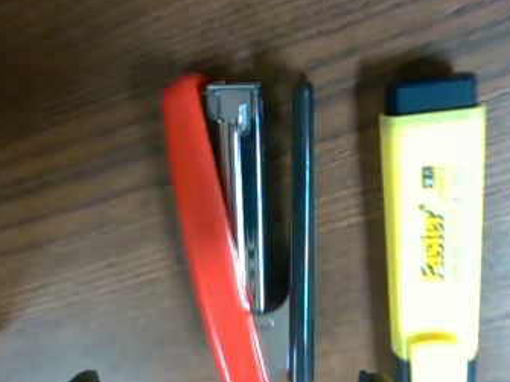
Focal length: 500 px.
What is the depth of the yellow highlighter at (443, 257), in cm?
13.0
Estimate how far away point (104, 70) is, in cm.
14.9
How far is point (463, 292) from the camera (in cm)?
14.1
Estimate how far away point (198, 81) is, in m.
0.133
